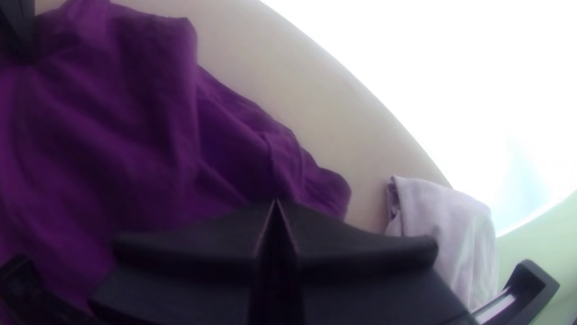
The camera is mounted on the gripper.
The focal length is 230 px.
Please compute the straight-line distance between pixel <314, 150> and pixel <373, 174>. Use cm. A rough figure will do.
Roughly 8cm
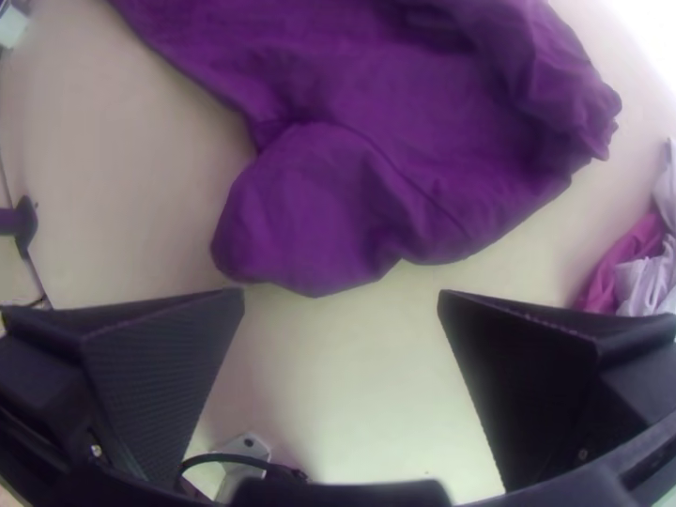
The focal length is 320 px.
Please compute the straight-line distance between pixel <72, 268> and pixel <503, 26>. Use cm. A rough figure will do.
Roughly 40cm
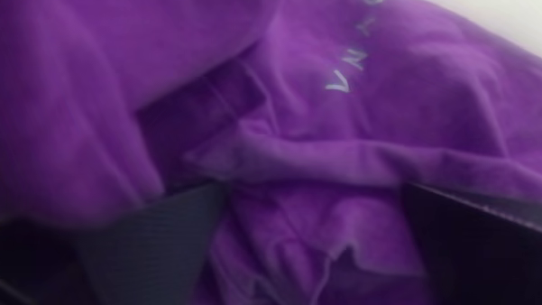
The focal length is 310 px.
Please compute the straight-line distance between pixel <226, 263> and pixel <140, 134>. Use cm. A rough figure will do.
Roughly 6cm
